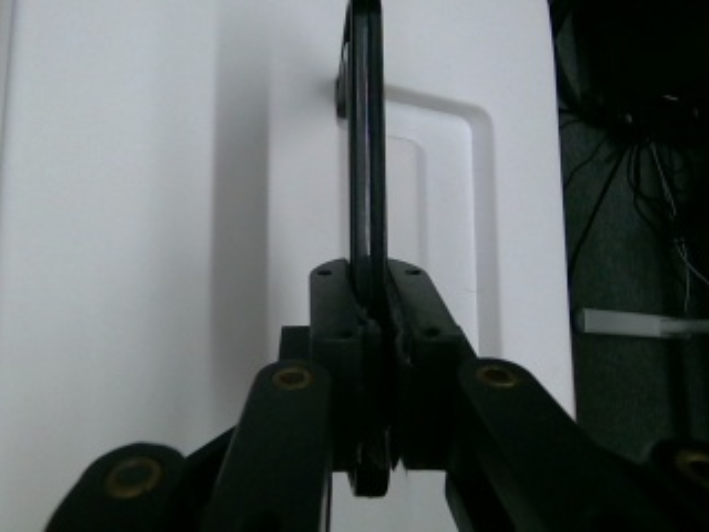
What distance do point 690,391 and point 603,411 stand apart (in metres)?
0.409

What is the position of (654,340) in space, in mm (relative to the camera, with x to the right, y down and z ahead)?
(897, 223, 1499)

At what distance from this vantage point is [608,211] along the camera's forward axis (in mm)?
1447

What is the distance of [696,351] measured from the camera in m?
1.595

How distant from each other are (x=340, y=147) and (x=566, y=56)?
4.742 ft

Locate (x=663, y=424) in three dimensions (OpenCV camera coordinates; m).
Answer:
(0.911, 0.469, 1.480)

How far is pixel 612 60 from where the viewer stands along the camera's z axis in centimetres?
140.4

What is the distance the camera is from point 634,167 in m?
1.526

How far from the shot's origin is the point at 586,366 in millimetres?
1345

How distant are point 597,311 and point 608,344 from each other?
0.414 feet

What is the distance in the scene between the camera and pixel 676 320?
143.7 cm

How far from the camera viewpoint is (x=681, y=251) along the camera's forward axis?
1576 millimetres

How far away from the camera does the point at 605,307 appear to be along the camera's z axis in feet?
4.588

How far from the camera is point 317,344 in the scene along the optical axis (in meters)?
0.078

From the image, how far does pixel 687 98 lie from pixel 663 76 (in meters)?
0.103

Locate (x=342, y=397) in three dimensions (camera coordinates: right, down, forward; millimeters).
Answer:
(-2, 22, 79)

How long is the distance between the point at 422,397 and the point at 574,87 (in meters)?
1.574
